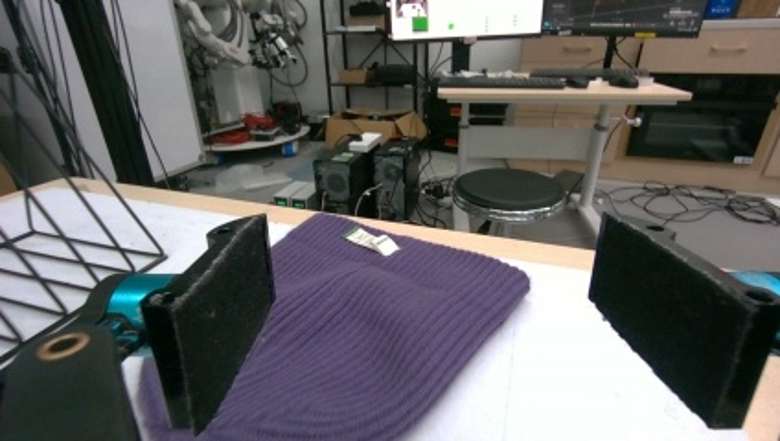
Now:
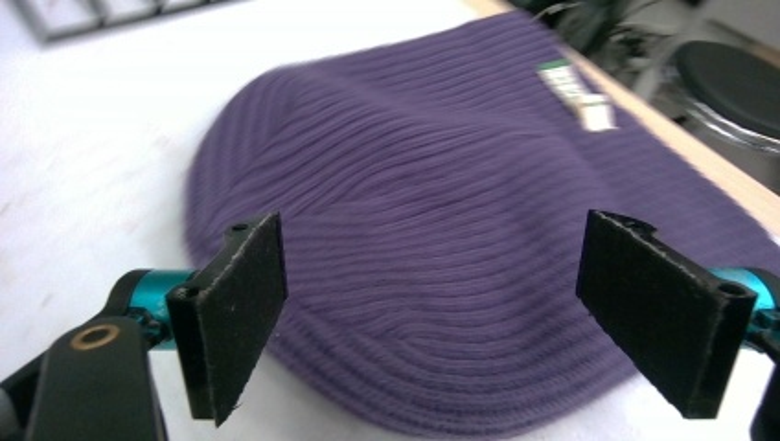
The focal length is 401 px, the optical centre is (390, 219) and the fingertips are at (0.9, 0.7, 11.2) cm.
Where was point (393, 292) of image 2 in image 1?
[302, 390]
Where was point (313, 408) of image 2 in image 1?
out of view
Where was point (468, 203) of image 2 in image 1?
[329, 325]
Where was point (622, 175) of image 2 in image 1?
[413, 269]
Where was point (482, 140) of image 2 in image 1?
[322, 288]
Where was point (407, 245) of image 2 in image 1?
[301, 364]
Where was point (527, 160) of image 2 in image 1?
[353, 286]
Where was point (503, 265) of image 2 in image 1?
[364, 347]
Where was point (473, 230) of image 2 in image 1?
[339, 338]
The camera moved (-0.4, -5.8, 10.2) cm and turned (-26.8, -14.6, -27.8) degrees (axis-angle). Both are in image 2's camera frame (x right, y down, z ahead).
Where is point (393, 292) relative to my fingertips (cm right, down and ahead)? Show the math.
Match in image 1: (302, 390)
Lens distortion: small
With the camera's turn undone = (302, 390) rotated by (26.8, 14.6, 27.8) degrees = (386, 166)
Shift in y = 166 - 292 = -126 px
Pixels from centre = 166 - 219 = -53 px
Depth = (focal length * move down - pixels from centre * move ahead) / shift = (401 * (-5.8) - (-53) * 10.2) / (-126) = (-2325.8 - (-540.6)) / (-126) = -1785.2 / (-126) = 14.2 cm
Right of the camera = (x - centre x) * depth / focal length = (393 - 390) * 14.2 / 401 = 0.1 cm
Down from the camera = (y - centre y) * depth / focal length = (292 - 219) * 14.2 / 401 = 2.6 cm
Offset = (right, down, depth) - fingertips = (0.1, 2.6, 14.2) - (0.9, 0.7, 11.2) = (-0.8, 1.9, 3.0) cm
Between the fingers? no
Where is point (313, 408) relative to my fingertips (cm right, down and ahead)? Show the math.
Match in image 1: out of view, so can't triangulate
Estimated depth: about 13.7 cm
Right of the camera = (x - centre x) * depth / focal length = (313 - 390) * 13.7 / 401 = -2.6 cm
Down from the camera = (y - centre y) * depth / focal length = (408 - 219) * 13.7 / 401 = 6.5 cm
Offset = (right, down, depth) - fingertips = (-2.6, 6.5, 13.7) - (0.9, 0.7, 11.2) = (-3.5, 5.8, 2.5) cm
Between the fingers? no
